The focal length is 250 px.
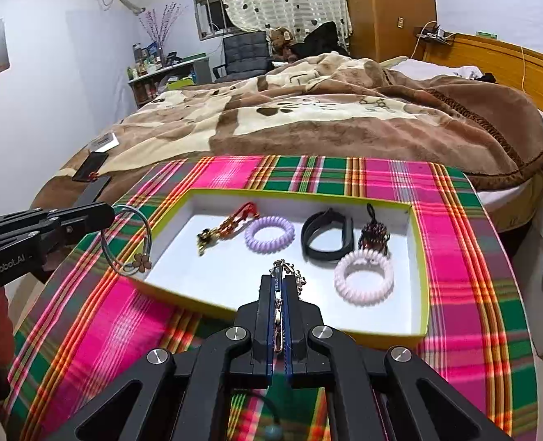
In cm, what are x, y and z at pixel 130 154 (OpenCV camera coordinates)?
(-45.0, -21.1, 69.8)

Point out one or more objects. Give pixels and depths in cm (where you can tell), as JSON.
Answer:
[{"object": "blue bead", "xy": [275, 433], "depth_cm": 12.3}, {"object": "purple coil hair tie", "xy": [270, 234]}, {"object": "clover charm", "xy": [143, 262]}, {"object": "gold chain", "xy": [294, 273]}, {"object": "pale pink coil tie", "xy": [364, 279]}, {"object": "plaid cloth", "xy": [462, 256], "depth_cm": 21.5}]

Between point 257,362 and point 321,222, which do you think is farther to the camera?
point 321,222

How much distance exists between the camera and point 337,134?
24.37 inches

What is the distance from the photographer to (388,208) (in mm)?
253

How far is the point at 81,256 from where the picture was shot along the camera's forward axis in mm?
299

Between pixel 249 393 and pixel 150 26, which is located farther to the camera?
pixel 150 26

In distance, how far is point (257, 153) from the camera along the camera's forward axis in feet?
1.97

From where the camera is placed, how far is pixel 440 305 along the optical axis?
0.18 m

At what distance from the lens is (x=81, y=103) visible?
54.63 inches

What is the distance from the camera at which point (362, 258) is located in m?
0.23

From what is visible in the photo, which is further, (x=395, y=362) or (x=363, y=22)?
(x=363, y=22)

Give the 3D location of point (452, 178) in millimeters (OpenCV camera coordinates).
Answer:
(284, -66, 320)

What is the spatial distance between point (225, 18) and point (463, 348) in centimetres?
289.1

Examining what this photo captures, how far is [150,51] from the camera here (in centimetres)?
203.0

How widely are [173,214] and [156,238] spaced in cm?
4.0

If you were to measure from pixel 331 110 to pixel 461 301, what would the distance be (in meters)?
0.71

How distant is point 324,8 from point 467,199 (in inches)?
101.67
